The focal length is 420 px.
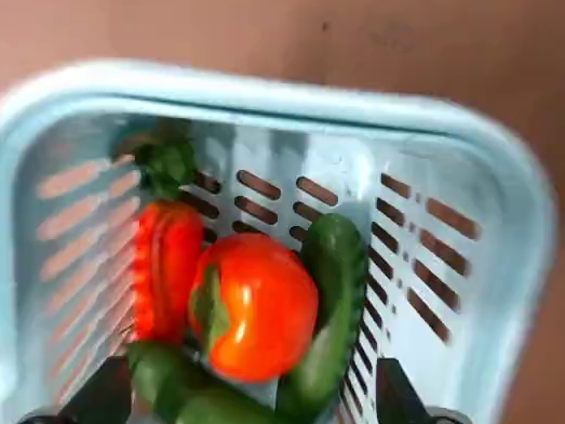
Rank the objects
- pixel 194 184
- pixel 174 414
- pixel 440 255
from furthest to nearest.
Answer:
pixel 194 184 > pixel 174 414 > pixel 440 255

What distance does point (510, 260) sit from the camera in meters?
0.156

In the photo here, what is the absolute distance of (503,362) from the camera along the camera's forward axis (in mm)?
163

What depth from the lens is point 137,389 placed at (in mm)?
260

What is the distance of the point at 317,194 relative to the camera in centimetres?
29.5

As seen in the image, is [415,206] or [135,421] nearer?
[415,206]

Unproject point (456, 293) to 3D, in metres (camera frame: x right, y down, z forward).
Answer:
(0.076, 0.036, 0.183)

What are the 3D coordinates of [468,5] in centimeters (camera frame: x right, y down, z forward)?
(12.0, -13.3, 27.0)

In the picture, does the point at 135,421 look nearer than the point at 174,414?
No

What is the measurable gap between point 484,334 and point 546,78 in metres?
0.210

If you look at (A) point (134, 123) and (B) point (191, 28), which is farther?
(B) point (191, 28)

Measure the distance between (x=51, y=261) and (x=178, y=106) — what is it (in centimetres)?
8.6

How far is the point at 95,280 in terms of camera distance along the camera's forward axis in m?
0.210

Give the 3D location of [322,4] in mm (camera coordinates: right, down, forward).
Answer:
(25, -130, 263)

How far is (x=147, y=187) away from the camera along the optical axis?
26.5 centimetres

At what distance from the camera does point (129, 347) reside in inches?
10.47

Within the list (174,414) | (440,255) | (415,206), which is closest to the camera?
(440,255)

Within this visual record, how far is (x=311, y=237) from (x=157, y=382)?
133 millimetres

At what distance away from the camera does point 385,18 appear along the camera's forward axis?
0.880 ft

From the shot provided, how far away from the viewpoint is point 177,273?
10.31 inches

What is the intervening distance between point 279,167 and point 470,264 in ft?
0.488

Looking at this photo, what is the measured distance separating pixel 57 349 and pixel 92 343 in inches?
1.51

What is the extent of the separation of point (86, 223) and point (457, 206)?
0.168 meters
